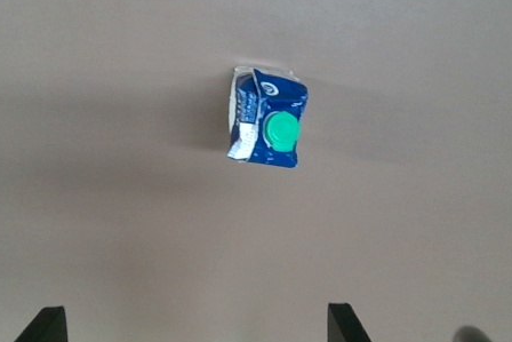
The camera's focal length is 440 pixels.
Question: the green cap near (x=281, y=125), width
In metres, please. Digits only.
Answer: 0.032

